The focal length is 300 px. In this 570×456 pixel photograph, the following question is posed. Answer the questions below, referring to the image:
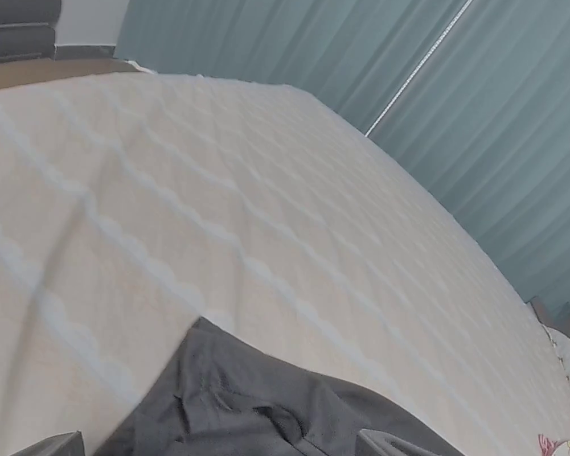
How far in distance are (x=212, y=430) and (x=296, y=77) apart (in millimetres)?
1669

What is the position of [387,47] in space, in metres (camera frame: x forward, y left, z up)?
(1.331, -0.503, 0.853)

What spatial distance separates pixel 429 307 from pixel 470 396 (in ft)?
0.454

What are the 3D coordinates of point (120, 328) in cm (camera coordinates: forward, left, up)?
(14.7, 9.5, -5.6)

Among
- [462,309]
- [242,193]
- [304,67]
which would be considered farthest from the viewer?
[304,67]

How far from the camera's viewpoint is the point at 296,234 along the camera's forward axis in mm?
335

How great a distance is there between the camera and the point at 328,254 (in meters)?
0.345

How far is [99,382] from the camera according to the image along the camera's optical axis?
11.8cm

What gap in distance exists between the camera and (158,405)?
125 millimetres

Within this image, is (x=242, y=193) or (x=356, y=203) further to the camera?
(x=356, y=203)

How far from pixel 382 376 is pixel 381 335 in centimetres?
5.0

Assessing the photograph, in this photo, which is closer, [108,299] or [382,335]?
[108,299]

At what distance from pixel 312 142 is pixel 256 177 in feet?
1.060

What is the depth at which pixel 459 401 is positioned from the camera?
1.025ft

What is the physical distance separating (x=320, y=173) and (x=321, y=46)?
3.988 ft

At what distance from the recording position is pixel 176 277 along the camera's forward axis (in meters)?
0.200

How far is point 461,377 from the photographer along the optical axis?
352 millimetres

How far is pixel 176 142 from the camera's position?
34.6cm

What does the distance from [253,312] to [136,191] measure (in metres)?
0.148

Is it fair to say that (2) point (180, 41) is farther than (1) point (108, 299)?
Yes

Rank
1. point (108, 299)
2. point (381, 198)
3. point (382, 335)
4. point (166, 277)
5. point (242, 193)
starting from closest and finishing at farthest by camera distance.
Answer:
point (108, 299) → point (166, 277) → point (382, 335) → point (242, 193) → point (381, 198)

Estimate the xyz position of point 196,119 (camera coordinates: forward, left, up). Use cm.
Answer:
(42.9, 12.6, 16.7)

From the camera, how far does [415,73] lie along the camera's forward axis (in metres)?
1.327
